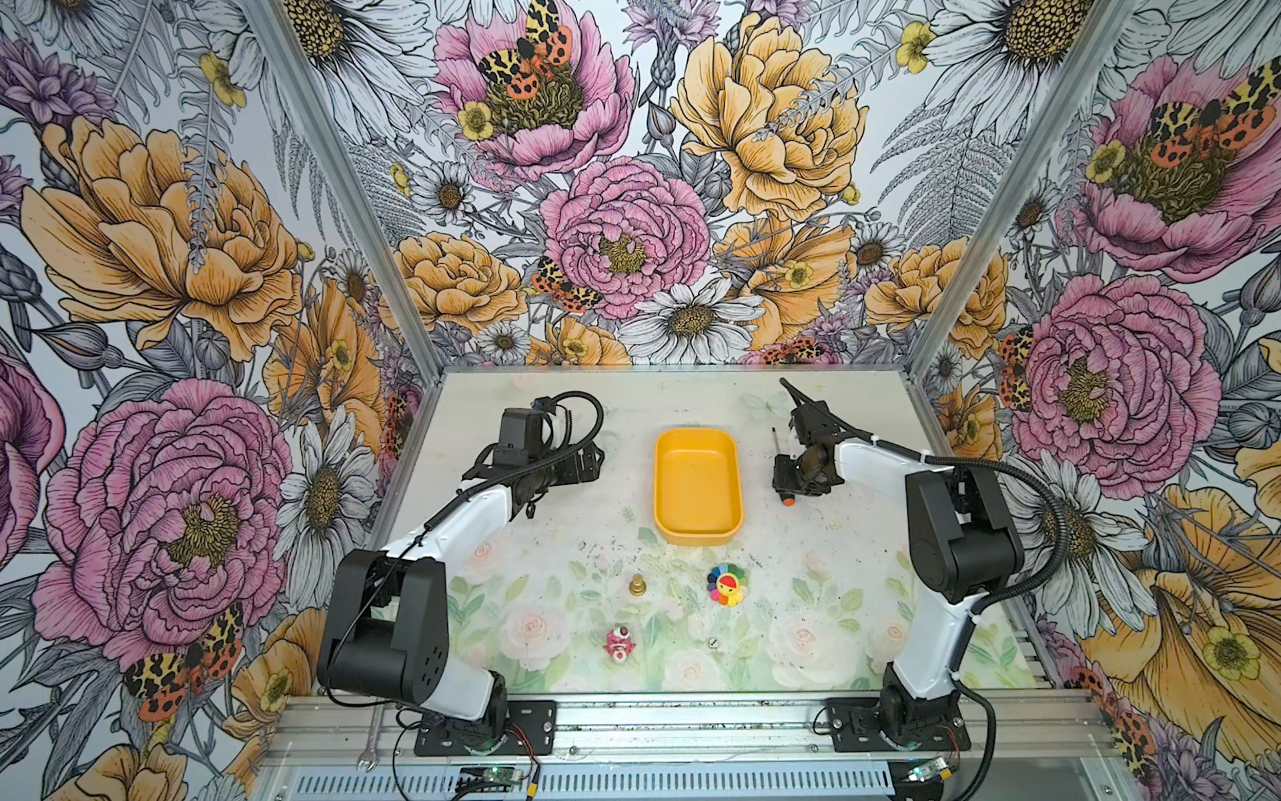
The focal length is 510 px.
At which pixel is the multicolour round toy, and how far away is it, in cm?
(727, 585), 88.3 cm
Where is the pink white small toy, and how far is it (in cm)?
(618, 645), 78.8 cm
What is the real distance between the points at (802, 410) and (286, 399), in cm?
81.9
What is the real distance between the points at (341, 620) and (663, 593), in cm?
54.0
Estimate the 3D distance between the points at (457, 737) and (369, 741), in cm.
15.9
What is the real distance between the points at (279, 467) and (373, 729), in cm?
41.6
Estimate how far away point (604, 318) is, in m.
1.170
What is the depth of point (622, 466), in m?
1.076
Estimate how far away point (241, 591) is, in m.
0.693
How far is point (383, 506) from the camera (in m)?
1.054
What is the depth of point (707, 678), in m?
0.805
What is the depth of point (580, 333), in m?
1.200
